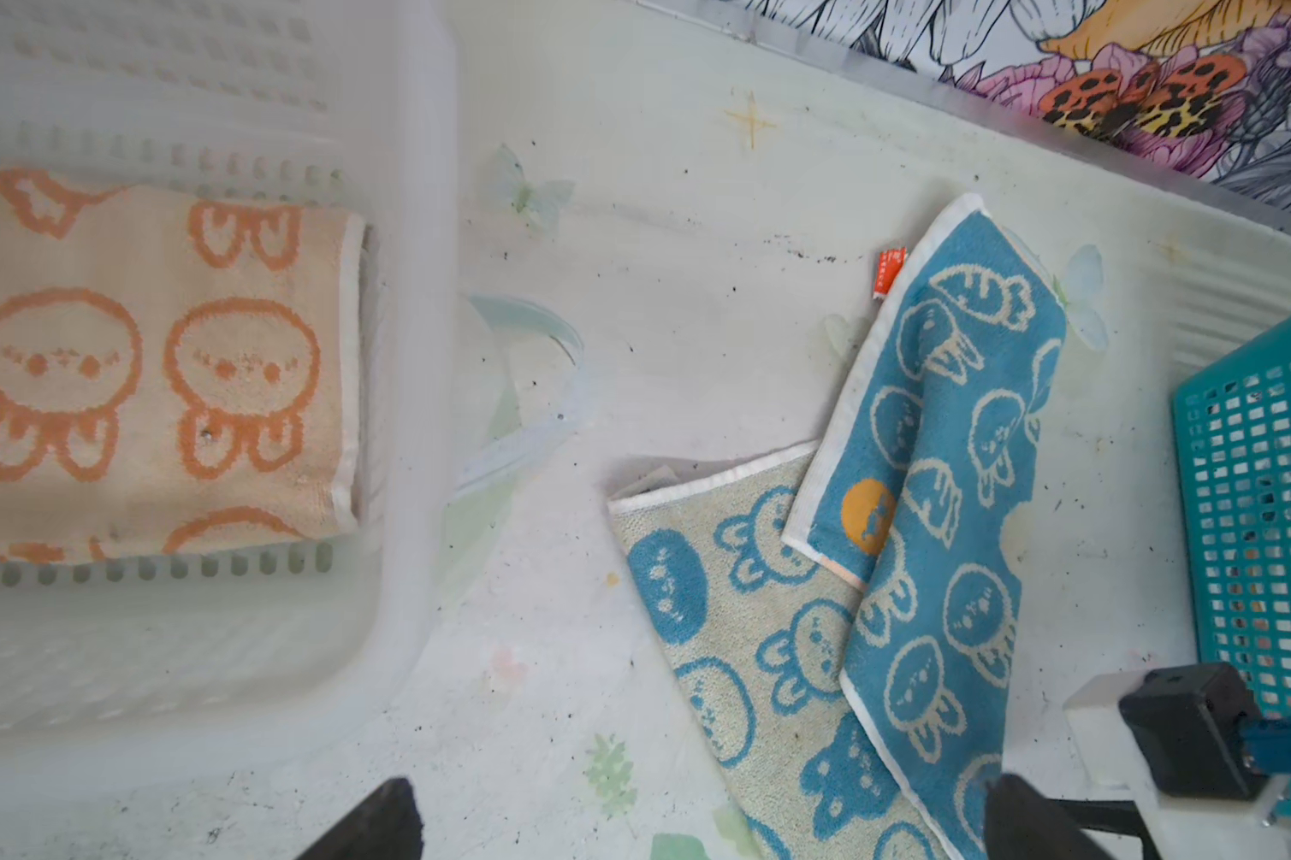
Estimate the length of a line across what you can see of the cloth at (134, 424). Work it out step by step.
Real size ≈ 13.1 cm
Endpoints: (134, 186), (134, 555)
Apparent size = 555 − 186 = 369 px
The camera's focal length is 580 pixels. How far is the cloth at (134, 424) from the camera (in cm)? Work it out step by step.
Distance from the camera = focal length × real size / apparent size = 580 × 13.1 / 369 = 20.6 cm
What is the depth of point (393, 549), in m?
0.161
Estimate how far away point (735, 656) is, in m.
0.295
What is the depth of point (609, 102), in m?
0.319
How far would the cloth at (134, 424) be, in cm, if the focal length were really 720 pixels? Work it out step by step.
Distance from the camera = focal length × real size / apparent size = 720 × 13.1 / 369 = 25.6 cm
